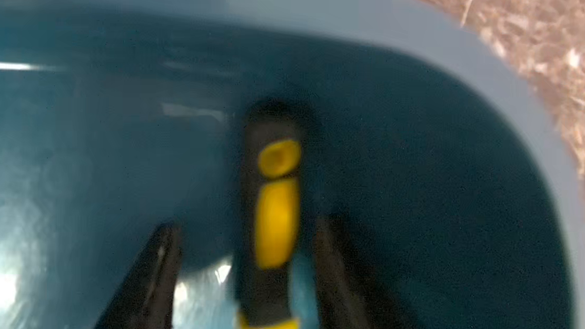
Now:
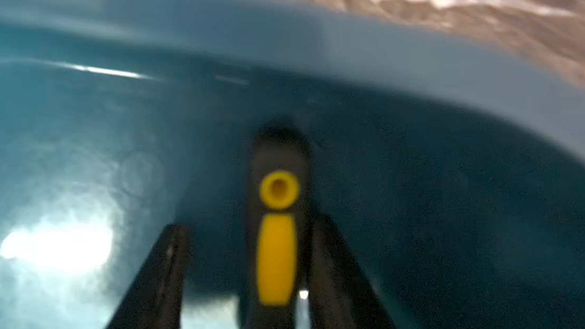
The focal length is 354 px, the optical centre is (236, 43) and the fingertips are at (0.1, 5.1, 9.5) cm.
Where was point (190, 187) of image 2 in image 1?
[125, 180]
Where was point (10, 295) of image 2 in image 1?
out of view
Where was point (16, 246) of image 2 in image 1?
out of view
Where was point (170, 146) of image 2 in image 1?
[98, 140]
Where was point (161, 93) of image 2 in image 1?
[85, 85]
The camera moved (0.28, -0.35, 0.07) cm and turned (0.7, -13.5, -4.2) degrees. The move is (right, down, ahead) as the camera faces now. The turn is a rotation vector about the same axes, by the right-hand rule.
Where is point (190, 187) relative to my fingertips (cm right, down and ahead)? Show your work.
Same point in image 1: (125, 180)
Lens distortion: small
Without the rotation = (125, 180) rotated by (-0.7, 13.5, 4.2) degrees = (202, 173)
Disparity in y = 173 - 187 = -14 px
Pixels from centre = 173 - 43 = 130 px
Depth = (focal length * move down - pixels from centre * move ahead) / disparity = (354 * (-0.35) - 130 * 0.07) / (-14) = (-123.9 - 9.1) / (-14) = -133 / (-14) = 9.5 cm
Right of the camera: about -1.2 cm
Down from the camera: about 3.6 cm
From the fingertips = (right, down, depth) - fingertips = (-1.2, 3.6, 9.5) - (0.1, 5.1, 9.5) = (-1.3, -1.5, 0.0) cm
If I closed now, would that point be between the fingertips? maybe
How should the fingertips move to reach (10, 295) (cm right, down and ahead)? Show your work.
Same point in image 1: out of view, so can't triangulate
Depth by eye: about 9.3 cm
Right of the camera: about -6.0 cm
Down from the camera: about 6.2 cm
From the fingertips = (right, down, depth) - fingertips = (-6.0, 6.2, 9.3) - (0.1, 5.1, 9.5) = (-6.1, 1.1, -0.2) cm
If I closed now, would that point be between the fingertips? no
